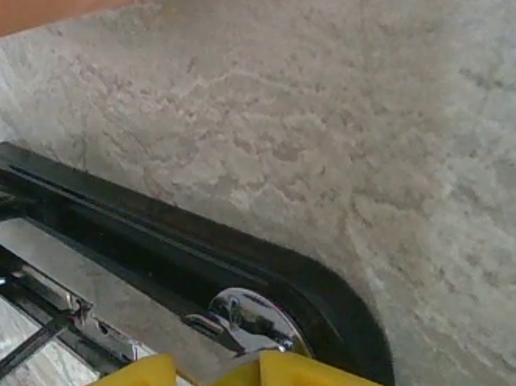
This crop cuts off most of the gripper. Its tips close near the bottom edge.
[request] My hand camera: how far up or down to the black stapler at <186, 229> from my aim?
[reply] up: 0.3 inches
